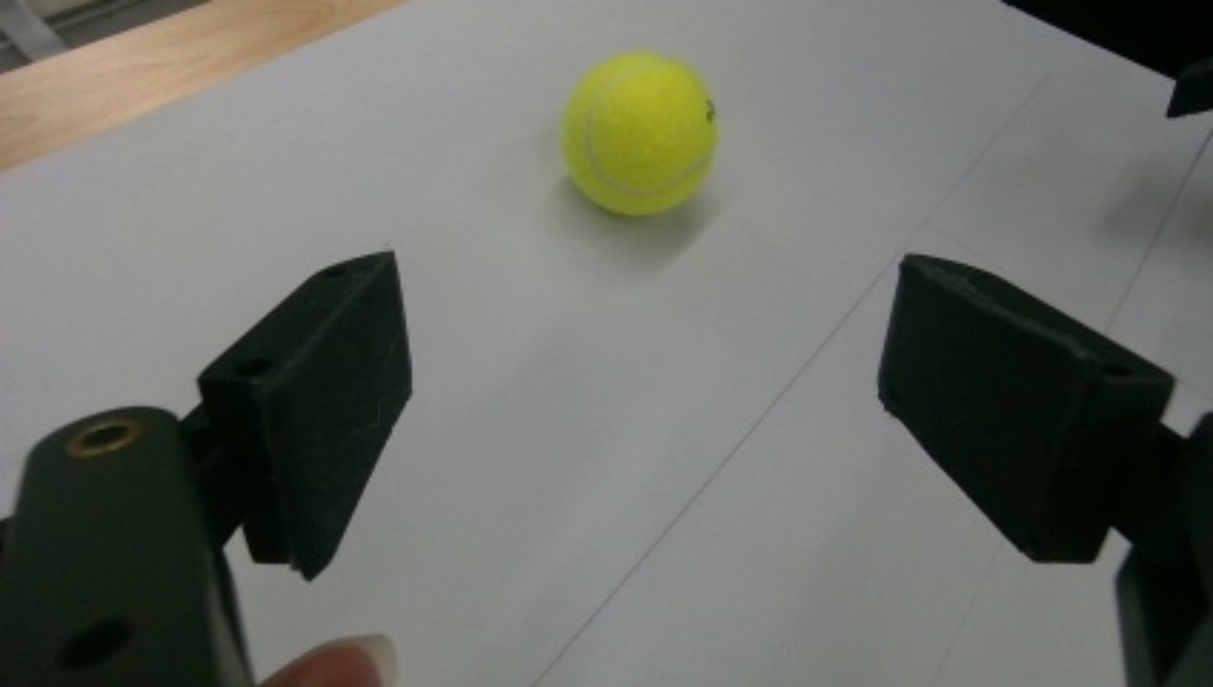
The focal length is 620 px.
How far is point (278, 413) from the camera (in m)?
0.070
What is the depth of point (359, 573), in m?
0.189
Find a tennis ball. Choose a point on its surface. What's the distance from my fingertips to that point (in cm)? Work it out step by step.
Where the fingertips would meet: at (633, 316), depth ~ 10.8 cm
Tennis ball: at (639, 110), depth ~ 23.6 cm
Ahead = object depth - fingertip depth = 23.6 - 10.8 = 12.8 cm
Right of the fingertips ~ 0.8 cm
Down from the fingertips ~ -8.4 cm
Total distance = sqrt(ahead**2 + right**2 + down**2) = sqrt(12.8**2 + 0.8**2 + (-8.4)**2) = 15.3 cm
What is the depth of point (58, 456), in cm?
6.4
